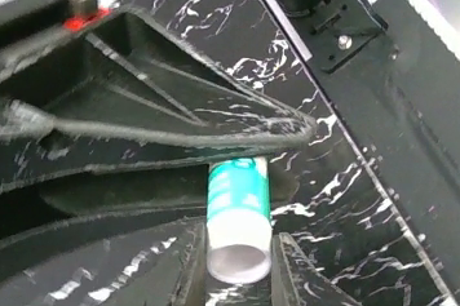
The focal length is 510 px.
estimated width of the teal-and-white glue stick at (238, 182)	18 millimeters.
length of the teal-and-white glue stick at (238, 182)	38 millimeters.
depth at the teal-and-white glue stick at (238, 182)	152 millimeters.
